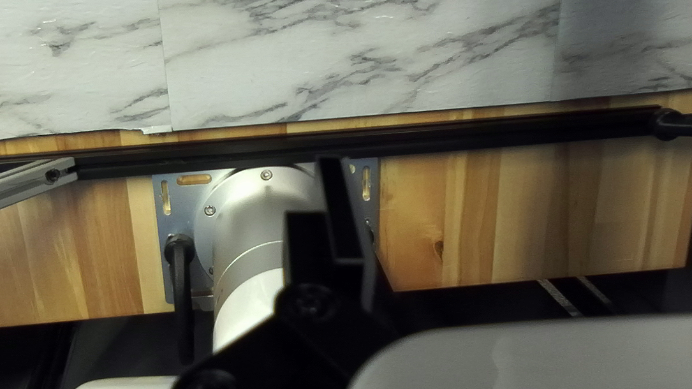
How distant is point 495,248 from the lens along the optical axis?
623mm

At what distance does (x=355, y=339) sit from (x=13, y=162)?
47.9 cm

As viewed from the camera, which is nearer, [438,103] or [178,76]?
[178,76]

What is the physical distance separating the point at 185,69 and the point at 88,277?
20.3cm

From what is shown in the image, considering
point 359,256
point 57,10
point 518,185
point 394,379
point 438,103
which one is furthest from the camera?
point 518,185

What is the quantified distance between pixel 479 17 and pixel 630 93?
148 mm

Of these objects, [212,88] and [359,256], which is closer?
[359,256]

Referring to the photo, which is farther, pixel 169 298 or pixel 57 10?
pixel 169 298

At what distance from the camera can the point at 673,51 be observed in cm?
57.6

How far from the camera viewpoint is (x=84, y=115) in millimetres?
499

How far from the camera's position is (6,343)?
1.001 meters

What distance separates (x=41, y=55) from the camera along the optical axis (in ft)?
1.559

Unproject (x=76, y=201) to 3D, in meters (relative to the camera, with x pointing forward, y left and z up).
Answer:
(0.532, 0.223, -0.006)

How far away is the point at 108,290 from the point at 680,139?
19.87 inches

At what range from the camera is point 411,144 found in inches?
21.92

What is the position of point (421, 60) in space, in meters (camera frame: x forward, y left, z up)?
(0.537, -0.058, 0.106)

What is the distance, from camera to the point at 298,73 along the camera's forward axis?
521 millimetres

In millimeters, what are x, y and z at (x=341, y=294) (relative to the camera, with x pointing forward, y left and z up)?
(108, 1, -16)

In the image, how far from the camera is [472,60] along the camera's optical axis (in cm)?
54.6

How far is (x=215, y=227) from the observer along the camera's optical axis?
55.3 cm

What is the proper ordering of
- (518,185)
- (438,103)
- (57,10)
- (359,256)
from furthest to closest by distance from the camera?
(518,185) → (438,103) → (57,10) → (359,256)

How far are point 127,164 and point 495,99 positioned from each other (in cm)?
30.1

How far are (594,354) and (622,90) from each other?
0.546 meters
